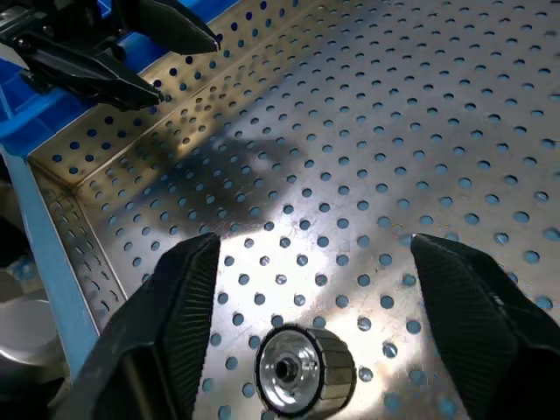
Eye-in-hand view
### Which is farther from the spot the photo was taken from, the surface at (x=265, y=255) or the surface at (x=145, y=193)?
surface at (x=145, y=193)

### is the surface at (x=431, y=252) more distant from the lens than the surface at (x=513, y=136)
nope

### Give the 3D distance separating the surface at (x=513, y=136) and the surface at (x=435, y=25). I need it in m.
0.107

